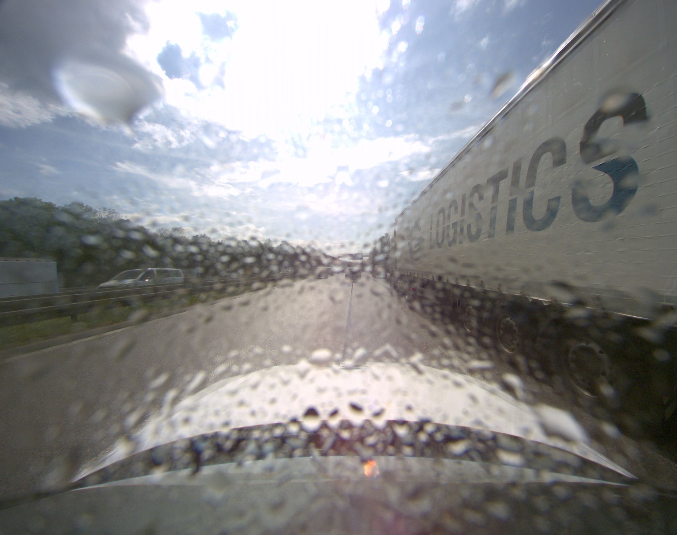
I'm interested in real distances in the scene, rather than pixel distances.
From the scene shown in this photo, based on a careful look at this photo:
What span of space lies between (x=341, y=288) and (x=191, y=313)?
38.9ft

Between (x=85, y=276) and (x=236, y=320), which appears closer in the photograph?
(x=236, y=320)

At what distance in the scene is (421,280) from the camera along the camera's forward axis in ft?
26.6

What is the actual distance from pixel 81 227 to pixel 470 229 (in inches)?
1965

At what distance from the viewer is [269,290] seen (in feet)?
59.6

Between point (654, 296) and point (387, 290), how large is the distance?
15124 mm

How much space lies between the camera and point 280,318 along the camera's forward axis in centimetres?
777

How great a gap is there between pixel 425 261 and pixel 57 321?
34.8ft

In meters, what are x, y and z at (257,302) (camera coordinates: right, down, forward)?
(-3.93, 1.65, 11.59)

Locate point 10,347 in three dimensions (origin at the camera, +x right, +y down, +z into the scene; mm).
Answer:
(-6624, 1603, 5048)

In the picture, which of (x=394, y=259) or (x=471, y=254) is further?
(x=394, y=259)

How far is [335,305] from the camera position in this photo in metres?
10.1

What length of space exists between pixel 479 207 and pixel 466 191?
0.64m

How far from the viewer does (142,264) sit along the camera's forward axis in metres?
41.0

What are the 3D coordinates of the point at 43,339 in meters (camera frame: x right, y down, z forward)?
(-6.72, 1.63, 5.68)

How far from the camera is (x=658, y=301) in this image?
6.29ft

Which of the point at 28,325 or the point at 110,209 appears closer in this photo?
the point at 28,325

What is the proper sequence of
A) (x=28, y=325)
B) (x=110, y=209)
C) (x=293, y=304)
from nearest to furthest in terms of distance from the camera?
1. (x=28, y=325)
2. (x=293, y=304)
3. (x=110, y=209)

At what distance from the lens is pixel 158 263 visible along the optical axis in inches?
2007

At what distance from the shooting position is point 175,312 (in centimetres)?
952

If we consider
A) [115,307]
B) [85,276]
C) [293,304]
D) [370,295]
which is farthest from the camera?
[85,276]

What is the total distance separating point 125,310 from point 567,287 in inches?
422

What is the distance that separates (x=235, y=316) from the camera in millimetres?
8303
